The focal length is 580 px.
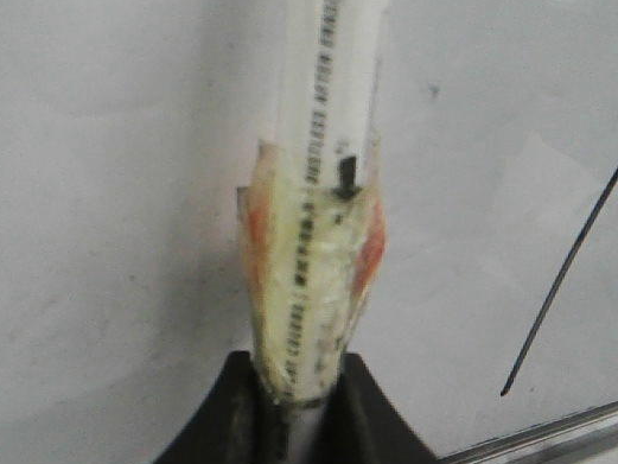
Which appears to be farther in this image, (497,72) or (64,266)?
(497,72)

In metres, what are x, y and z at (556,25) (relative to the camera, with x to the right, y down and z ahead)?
(0.056, -0.047, 0.135)

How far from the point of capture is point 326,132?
0.084 m

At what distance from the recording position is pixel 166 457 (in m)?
0.076

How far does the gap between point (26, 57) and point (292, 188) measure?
4.4 centimetres

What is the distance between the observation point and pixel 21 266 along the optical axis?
0.333 ft

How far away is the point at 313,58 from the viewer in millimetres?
81

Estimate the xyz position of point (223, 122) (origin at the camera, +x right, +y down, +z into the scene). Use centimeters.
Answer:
(-1.6, -2.0, 10.6)

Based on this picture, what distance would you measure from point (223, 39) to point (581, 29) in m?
0.089

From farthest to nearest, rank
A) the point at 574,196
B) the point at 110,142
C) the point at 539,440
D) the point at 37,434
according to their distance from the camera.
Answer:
the point at 539,440 → the point at 574,196 → the point at 37,434 → the point at 110,142

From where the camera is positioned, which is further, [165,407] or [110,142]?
[165,407]

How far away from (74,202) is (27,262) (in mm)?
14

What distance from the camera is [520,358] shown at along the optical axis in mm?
204

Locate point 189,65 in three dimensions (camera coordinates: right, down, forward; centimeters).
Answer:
(-2.0, -2.8, 9.8)

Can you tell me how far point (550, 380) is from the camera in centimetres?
22.2

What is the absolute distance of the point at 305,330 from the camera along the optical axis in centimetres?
9.5

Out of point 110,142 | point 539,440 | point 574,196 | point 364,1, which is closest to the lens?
point 364,1

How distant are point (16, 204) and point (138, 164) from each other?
21 mm

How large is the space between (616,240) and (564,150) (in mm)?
54

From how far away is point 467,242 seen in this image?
0.158m

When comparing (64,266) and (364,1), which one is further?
(64,266)

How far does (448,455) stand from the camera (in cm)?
21.2

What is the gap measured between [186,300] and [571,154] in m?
0.110
